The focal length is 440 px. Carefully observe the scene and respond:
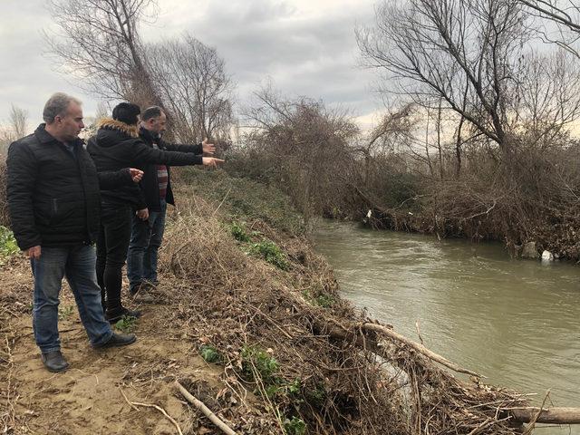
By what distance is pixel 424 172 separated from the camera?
779 inches

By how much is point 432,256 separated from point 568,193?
13.9 feet

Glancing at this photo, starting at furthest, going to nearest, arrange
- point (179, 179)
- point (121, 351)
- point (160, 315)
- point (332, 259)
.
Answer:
point (179, 179) → point (332, 259) → point (160, 315) → point (121, 351)

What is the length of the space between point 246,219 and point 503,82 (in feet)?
33.9

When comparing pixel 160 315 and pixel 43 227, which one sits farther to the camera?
pixel 160 315

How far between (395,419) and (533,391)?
2942 millimetres

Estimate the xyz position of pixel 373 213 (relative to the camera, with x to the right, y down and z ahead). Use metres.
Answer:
(3.83, -0.19, 19.91)

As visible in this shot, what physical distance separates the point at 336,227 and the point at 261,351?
16.7 metres

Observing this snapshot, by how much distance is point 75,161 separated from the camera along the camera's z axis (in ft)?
11.2

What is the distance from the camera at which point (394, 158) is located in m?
20.7

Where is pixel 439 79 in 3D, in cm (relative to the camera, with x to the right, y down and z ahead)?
(539, -500, 1574)

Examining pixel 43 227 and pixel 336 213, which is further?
pixel 336 213

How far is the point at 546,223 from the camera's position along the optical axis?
13.2 meters

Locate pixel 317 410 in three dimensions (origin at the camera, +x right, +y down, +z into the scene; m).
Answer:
(0.24, 1.68, 3.78)

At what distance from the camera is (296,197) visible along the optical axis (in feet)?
50.9

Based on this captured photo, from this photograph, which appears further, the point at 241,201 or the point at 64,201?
the point at 241,201

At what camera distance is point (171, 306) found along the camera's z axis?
457cm

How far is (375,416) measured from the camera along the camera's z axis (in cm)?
366

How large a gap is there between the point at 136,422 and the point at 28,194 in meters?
1.80

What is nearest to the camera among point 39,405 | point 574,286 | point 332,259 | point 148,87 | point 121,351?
point 39,405

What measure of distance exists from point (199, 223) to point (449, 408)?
4.26m

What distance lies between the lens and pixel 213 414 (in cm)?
293

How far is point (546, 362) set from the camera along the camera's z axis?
20.8 feet
